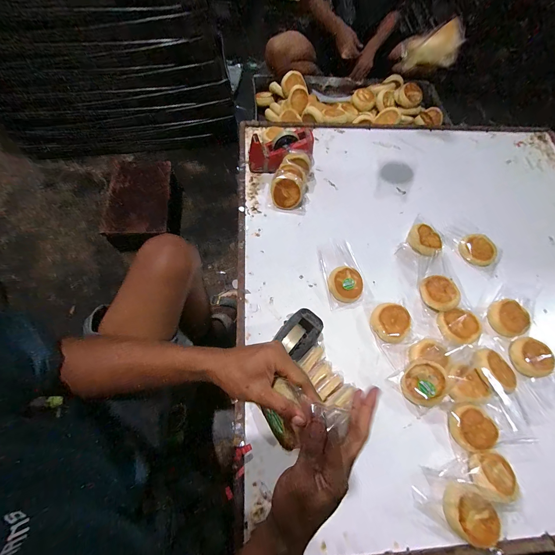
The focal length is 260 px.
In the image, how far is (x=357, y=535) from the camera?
50.7 centimetres

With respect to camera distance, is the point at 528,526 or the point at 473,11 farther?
the point at 473,11

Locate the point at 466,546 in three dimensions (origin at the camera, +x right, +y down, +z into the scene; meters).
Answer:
(0.363, 0.516, 0.507)

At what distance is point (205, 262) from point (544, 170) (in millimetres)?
1268

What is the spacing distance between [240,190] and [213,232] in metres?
0.260

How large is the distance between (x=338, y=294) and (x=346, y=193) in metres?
0.369

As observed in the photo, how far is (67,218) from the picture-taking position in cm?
103.6

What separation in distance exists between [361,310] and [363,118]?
2.713ft

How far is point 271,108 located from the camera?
112.1 cm

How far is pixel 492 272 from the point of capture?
76.9 cm

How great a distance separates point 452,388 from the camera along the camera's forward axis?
0.586 m

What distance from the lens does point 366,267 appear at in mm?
777

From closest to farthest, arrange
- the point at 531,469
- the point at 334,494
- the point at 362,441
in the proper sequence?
the point at 334,494 < the point at 362,441 < the point at 531,469

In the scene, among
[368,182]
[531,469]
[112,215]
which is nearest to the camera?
[531,469]

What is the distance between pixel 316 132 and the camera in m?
0.941

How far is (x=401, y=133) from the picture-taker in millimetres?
968

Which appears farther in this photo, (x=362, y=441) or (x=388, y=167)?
(x=388, y=167)

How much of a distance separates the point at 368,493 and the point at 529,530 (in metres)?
0.317

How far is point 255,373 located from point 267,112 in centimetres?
111.0

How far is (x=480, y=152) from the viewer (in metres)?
0.942

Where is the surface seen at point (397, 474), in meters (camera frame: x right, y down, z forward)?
(0.258, 0.422, 0.566)

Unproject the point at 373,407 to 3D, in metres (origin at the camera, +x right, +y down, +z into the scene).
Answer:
(0.120, 0.161, 0.328)

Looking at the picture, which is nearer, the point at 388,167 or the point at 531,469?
the point at 531,469
